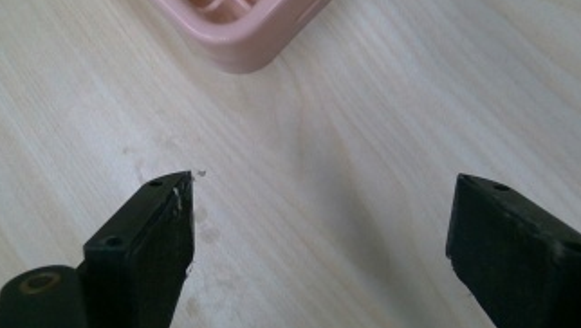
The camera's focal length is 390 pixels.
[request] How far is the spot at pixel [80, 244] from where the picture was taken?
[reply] The spot at pixel [80, 244] sits about 178 millimeters away.
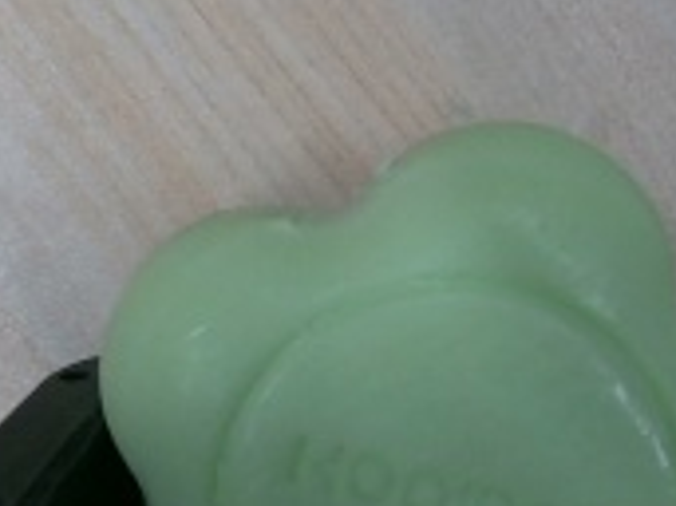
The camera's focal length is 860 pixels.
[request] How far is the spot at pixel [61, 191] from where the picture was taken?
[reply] The spot at pixel [61, 191] sits about 103 millimeters away.
